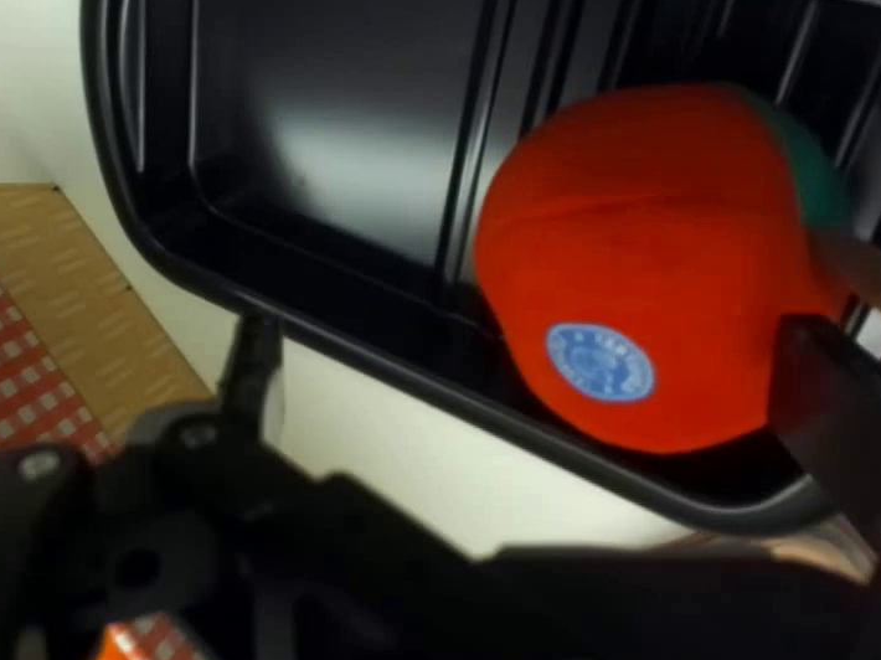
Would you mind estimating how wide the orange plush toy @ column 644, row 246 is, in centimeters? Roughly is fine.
That'd be about 6 cm.
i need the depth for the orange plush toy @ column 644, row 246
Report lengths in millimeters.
Depth: 165 mm.
